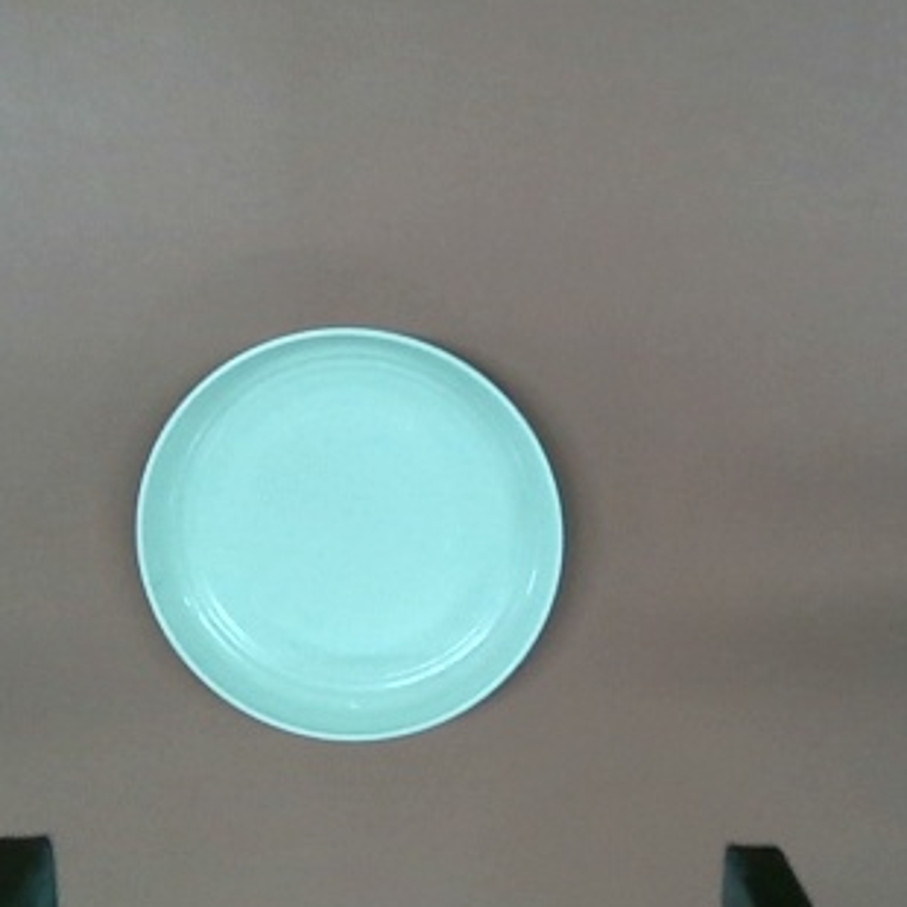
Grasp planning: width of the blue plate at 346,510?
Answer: 199 mm.
